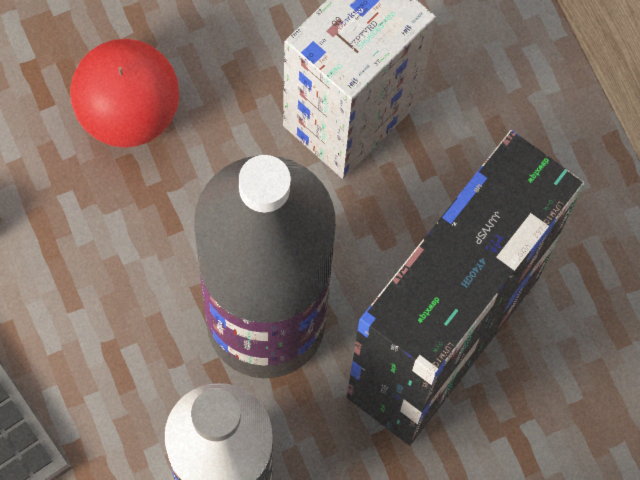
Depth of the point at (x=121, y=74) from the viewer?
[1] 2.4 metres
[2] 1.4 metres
2
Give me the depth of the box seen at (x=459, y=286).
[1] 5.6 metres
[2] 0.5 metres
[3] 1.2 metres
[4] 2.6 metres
3
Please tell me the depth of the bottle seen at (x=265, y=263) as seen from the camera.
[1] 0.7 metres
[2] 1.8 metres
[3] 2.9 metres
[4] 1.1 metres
4
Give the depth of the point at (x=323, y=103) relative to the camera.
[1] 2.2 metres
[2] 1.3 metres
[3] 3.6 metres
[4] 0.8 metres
2
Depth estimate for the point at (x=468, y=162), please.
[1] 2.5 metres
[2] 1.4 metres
2
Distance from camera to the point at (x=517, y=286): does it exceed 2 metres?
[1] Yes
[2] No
2
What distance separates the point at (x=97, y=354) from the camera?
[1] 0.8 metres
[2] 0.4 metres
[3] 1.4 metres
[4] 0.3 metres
3
